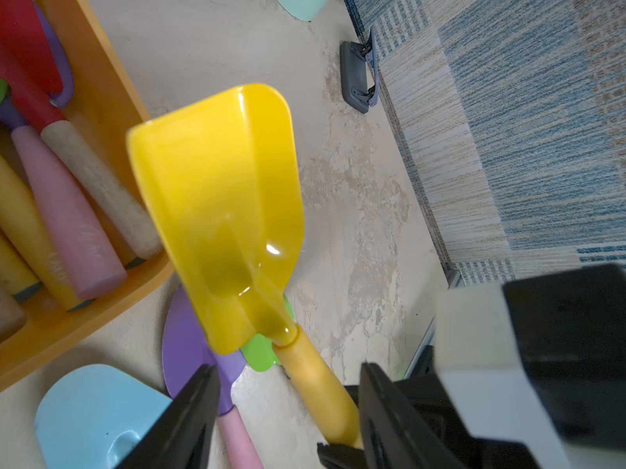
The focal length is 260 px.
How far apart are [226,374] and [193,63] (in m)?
0.276

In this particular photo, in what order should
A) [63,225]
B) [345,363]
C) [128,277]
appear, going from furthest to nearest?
[345,363], [128,277], [63,225]

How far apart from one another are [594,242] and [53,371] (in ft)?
2.210

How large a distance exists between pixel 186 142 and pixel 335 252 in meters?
0.278

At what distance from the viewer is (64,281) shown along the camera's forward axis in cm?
14.0

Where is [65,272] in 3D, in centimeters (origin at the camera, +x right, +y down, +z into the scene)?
(-14.4, 2.1, 14.0)

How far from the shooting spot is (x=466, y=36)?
0.439m

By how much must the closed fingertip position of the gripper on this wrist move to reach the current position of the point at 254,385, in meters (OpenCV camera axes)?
(-0.047, 0.082, 0.145)

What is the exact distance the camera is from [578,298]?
0.074 metres

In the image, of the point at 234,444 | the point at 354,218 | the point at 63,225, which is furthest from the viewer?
the point at 354,218

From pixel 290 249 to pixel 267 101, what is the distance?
0.064 m

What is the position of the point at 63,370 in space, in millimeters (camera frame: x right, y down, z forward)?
(-158, 81, 155)

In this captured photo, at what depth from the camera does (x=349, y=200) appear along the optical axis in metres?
0.383

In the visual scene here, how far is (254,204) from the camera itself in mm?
109

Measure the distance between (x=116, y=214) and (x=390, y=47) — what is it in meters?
0.552

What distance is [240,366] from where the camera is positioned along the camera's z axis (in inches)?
9.08

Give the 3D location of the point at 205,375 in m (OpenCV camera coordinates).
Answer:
(-0.034, 0.041, 0.081)

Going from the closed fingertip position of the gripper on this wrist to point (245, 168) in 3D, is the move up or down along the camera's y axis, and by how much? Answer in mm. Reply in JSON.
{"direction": "up", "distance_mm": 72}

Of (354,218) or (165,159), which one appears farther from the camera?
(354,218)

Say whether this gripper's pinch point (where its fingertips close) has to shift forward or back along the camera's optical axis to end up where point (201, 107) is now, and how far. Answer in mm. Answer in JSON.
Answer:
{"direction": "back", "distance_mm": 18}

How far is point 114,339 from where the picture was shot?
6.88 inches

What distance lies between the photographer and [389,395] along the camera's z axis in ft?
0.267

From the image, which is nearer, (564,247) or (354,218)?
(354,218)

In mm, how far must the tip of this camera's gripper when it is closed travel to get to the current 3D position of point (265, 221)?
59

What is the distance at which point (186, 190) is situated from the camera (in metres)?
0.083

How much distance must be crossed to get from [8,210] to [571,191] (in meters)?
0.645

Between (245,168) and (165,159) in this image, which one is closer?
(165,159)
